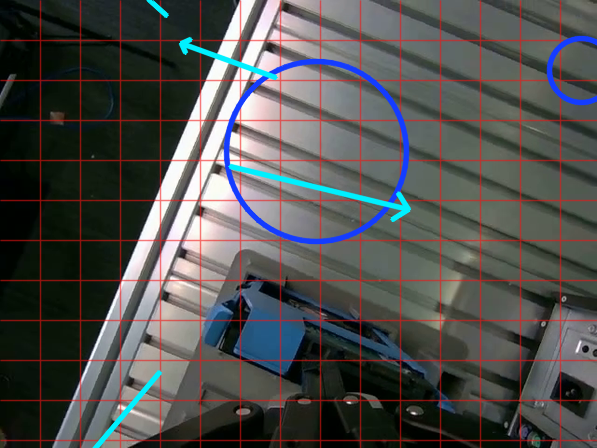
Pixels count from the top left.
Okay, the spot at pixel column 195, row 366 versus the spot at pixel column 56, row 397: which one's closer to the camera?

The spot at pixel column 195, row 366.

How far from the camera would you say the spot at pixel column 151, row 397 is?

31.4 centimetres.

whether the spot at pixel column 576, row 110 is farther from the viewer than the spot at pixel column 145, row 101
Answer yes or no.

No.

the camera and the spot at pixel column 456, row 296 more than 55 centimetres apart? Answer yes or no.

No.

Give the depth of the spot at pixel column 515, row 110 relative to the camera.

33.1 centimetres.

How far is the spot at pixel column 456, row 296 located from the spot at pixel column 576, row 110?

20.2 centimetres.

